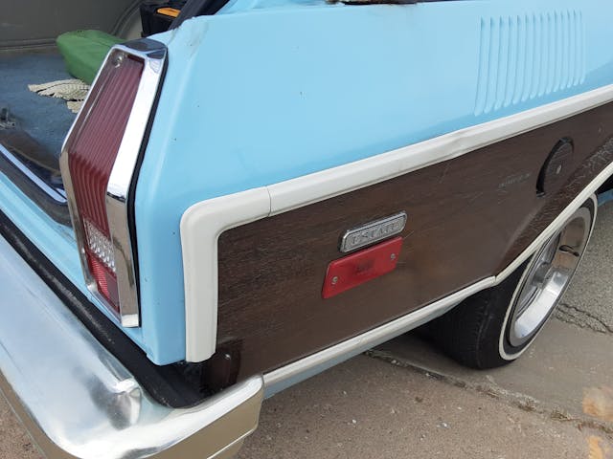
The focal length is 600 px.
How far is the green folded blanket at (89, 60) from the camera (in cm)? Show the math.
Endpoints: (104, 32), (71, 76)
Actual size ≈ 27.2 cm
Apparent size = √((104 - 71)² + (76 - 32)²) = 55 px
Depth = focal length × actual size / apparent size = 600 × 27.2 / 55 = 296.7 cm
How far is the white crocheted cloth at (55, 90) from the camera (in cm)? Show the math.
Endpoints: (28, 84), (79, 110)
Actual size ≈ 26.8 cm
Apparent size = √((79 - 28)² + (110 - 84)²) = 57 px
Depth = focal length × actual size / apparent size = 600 × 26.8 / 57 = 282.1 cm
